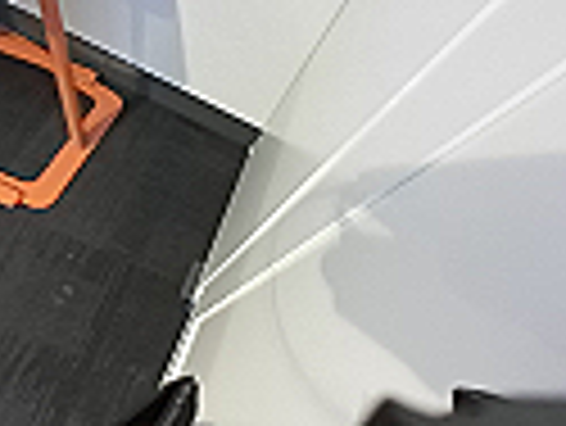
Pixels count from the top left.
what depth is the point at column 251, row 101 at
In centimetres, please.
115.0
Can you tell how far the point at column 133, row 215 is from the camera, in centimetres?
105.0
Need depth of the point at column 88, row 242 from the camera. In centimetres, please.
97.2
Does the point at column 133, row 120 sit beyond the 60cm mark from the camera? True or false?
true
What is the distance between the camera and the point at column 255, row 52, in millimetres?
1010
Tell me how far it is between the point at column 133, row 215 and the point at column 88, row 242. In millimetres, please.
135
